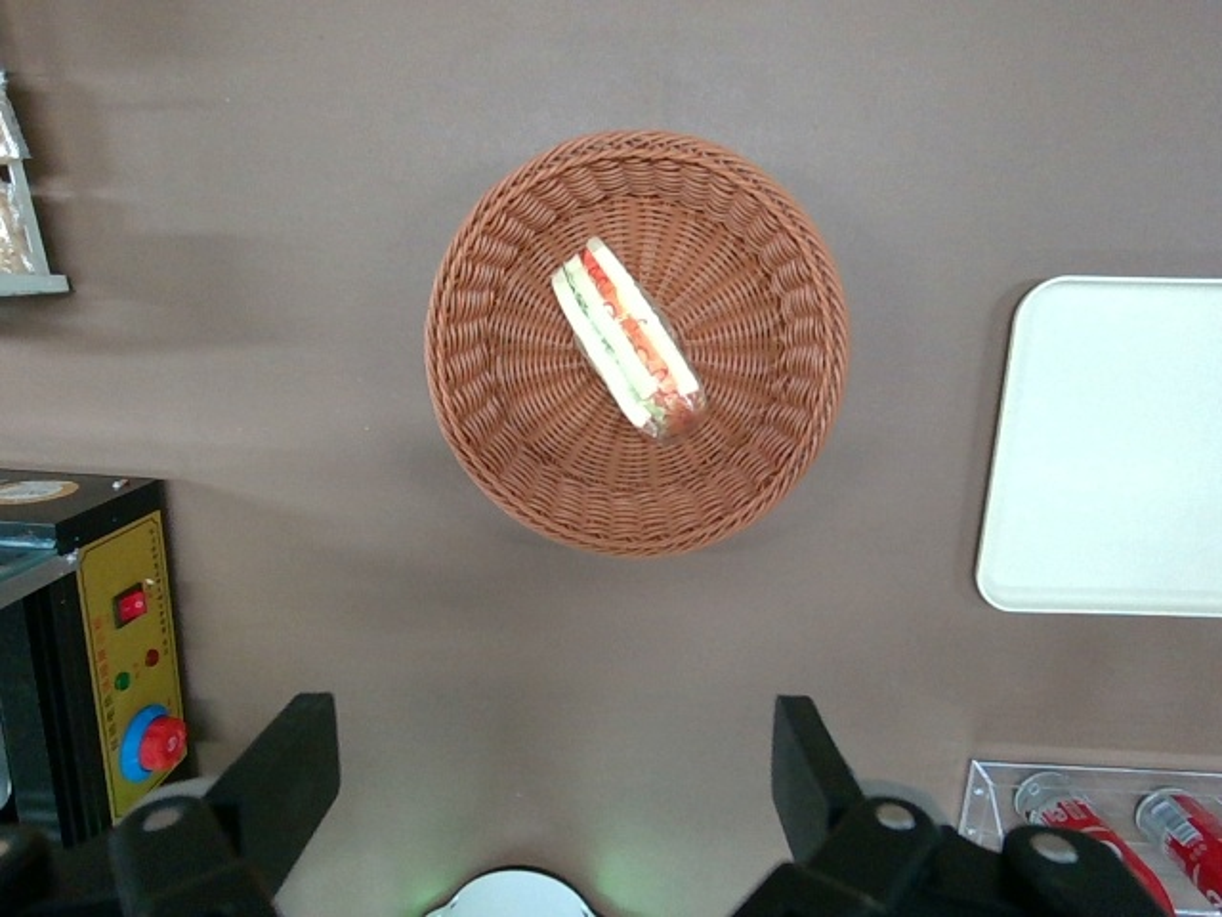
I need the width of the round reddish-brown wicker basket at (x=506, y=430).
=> Something like 29.1 cm.
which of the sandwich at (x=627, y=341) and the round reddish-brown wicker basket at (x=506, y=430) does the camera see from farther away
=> The round reddish-brown wicker basket is further away.
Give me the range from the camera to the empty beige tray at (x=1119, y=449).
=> 57.2 cm.
